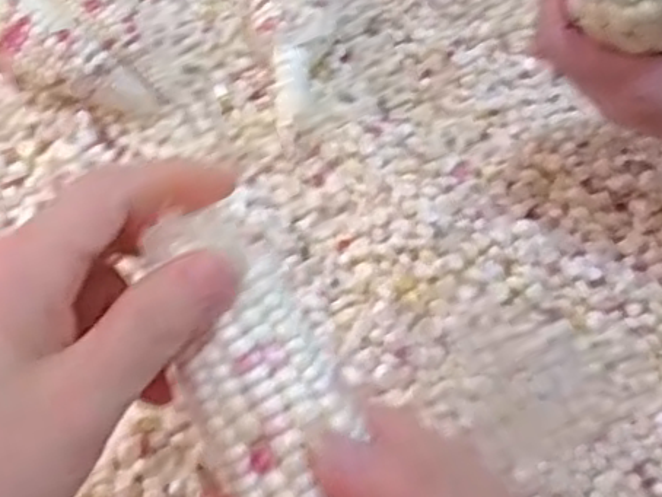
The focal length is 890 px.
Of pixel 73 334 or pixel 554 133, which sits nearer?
pixel 73 334

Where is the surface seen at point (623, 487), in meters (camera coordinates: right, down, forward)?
(0.131, 0.106, 0.431)

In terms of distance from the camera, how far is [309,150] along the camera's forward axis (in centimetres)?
48.1

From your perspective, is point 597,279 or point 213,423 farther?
point 597,279

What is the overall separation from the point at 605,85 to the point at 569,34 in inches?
1.03

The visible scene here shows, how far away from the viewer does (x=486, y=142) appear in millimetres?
518

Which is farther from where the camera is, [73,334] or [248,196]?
[248,196]

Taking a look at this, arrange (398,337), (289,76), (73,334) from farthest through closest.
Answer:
(289,76)
(398,337)
(73,334)

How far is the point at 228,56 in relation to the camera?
51.6cm

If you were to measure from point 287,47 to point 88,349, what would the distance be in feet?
1.021

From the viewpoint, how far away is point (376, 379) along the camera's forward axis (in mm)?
420

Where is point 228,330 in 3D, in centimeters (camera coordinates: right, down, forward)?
(-2.7, 2.1, 23.8)

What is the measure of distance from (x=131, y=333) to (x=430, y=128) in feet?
1.111

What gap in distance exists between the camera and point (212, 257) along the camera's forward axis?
8.98 inches

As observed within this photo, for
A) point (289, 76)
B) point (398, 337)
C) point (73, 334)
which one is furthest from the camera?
point (289, 76)

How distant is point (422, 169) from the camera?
0.500 m

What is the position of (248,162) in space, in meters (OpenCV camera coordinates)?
(-0.046, -0.048, 0.494)

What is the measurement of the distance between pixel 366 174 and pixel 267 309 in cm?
24.0

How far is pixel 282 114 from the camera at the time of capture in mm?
479

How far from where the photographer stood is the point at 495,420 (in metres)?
0.430

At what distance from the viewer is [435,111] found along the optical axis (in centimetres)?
53.2

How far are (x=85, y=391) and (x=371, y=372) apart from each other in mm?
222

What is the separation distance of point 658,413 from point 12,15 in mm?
381
